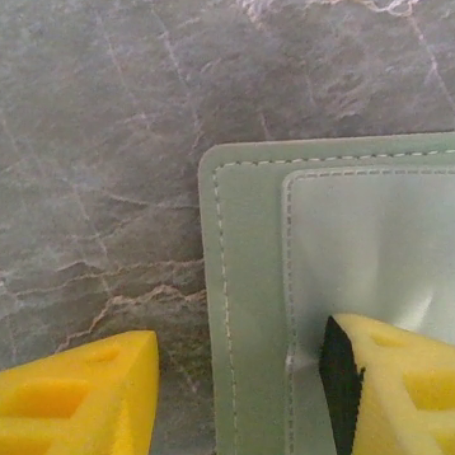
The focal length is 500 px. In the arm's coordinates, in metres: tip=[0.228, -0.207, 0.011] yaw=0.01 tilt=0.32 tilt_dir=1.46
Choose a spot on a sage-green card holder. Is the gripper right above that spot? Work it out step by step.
Sage-green card holder: pixel (450, 238)
Where the gripper would land: (242, 339)
Gap right in the picture ≈ 0.038 m
Gap up in the picture ≈ 0.020 m
Picture right, in the arm's axes = (cos(yaw), sin(yaw)) = (cos(0.01), sin(0.01)) = (1.000, 0.010)
Picture up, in the arm's axes = (-sin(yaw), cos(yaw)) = (-0.010, 1.000)
Move = gap right × picture right + gap up × picture up = 0.038 × (1.000, 0.010) + 0.020 × (-0.010, 1.000) = (0.038, 0.020) m
Goal = tip + move = (0.228, -0.207) + (0.038, 0.020) = (0.266, -0.187) m
Distance to move = √(0.038² + 0.020²) = 0.043 m
Lined up (within 0.02 m)? 0.043 ≥ 0.02, so no
